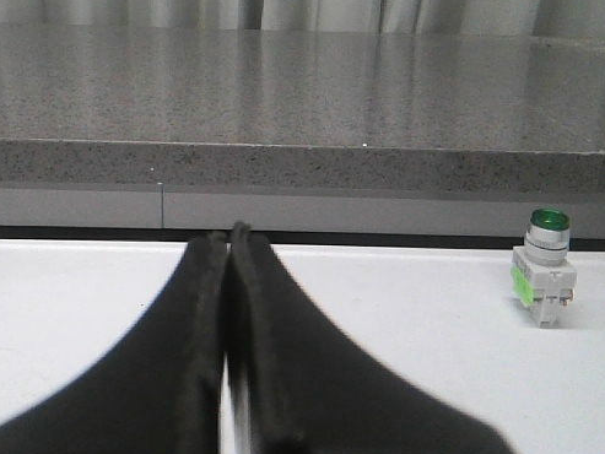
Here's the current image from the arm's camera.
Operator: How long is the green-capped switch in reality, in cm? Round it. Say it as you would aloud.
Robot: nine centimetres
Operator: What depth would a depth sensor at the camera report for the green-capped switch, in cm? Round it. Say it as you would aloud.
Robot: forty-three centimetres
